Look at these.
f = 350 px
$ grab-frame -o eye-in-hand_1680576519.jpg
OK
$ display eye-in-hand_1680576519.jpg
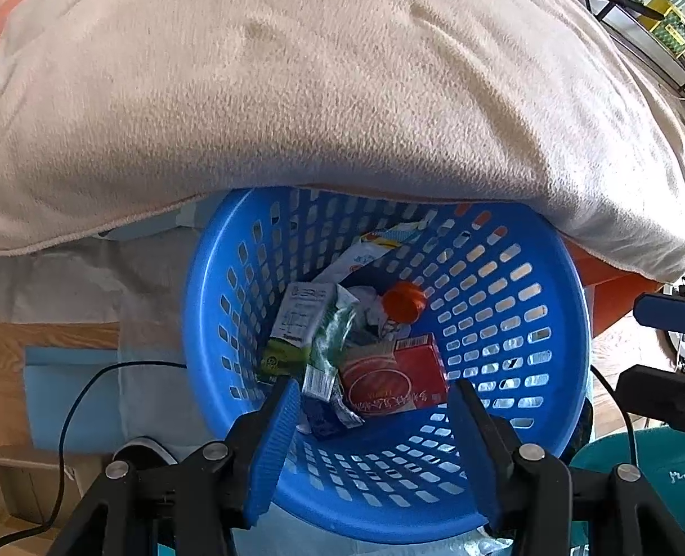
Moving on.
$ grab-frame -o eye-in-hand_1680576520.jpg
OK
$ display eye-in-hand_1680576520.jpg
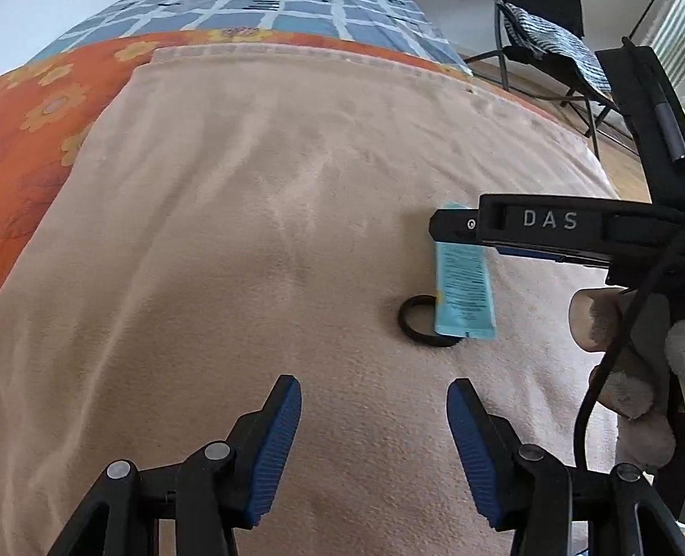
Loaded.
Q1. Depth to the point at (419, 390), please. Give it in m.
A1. 0.178

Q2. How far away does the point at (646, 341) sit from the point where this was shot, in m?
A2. 0.101

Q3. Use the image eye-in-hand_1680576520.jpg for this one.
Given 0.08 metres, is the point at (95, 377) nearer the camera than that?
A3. No.

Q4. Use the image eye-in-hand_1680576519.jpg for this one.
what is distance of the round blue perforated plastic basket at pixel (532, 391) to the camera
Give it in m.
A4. 0.218

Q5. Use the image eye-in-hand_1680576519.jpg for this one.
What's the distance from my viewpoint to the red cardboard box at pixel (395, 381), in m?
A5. 0.328

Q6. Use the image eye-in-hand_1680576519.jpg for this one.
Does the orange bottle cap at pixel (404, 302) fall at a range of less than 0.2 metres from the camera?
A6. No.

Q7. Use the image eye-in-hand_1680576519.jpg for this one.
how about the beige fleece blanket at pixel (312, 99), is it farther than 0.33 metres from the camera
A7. No.

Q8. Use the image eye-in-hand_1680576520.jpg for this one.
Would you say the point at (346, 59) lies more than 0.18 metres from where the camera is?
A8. Yes.

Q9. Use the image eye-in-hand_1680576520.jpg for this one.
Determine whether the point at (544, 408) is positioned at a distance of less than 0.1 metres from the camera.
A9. No.

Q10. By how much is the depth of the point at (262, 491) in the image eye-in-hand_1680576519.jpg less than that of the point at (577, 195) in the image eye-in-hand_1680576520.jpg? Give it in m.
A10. 0.257

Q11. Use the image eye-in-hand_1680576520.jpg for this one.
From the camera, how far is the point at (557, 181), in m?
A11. 0.332

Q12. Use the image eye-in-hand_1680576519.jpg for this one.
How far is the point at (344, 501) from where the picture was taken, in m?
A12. 0.158

